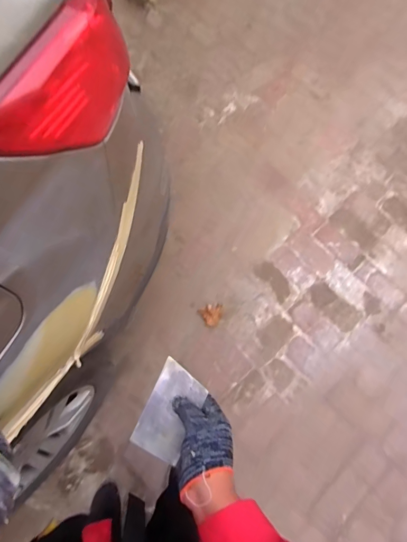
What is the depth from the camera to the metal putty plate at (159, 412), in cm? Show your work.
Edges: (188, 372), (150, 454)
True span across the view ≈ 13.0 cm
Span in pixels = sqrt((188 - 150)^2 + (454 - 372)^2) = 90 px
Focal length ≈ 380 px
Depth = focal length * true span / span in pixels = 380 * 13.0 / 90 = 54.9 cm
